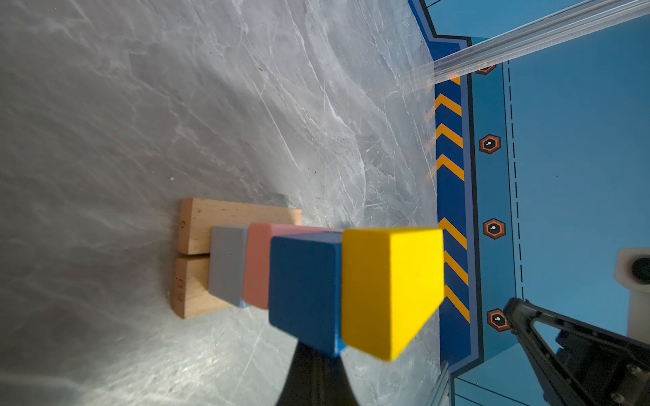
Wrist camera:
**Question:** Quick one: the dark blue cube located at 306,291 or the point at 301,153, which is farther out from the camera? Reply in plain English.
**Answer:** Between the dark blue cube located at 306,291 and the point at 301,153, the one that lies farther from the camera is the point at 301,153.

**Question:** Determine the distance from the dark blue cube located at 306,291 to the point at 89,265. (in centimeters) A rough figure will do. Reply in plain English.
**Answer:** The real-world distance between the dark blue cube located at 306,291 and the point at 89,265 is approximately 9 cm.

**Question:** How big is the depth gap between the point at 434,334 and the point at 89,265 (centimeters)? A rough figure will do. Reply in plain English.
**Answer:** The range offset of the point at 434,334 beyond the point at 89,265 is 40 cm.

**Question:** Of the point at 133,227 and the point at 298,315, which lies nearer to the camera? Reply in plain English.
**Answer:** Of the point at 298,315 and the point at 133,227, the one nearer the lens is the point at 298,315.

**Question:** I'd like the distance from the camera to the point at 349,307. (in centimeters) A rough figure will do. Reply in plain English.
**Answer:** Looking through the camera, the point at 349,307 is about 6 cm away.

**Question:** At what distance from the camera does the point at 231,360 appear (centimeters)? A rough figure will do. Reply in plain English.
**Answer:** Seen from the camera, the point at 231,360 lies at a depth of 13 cm.

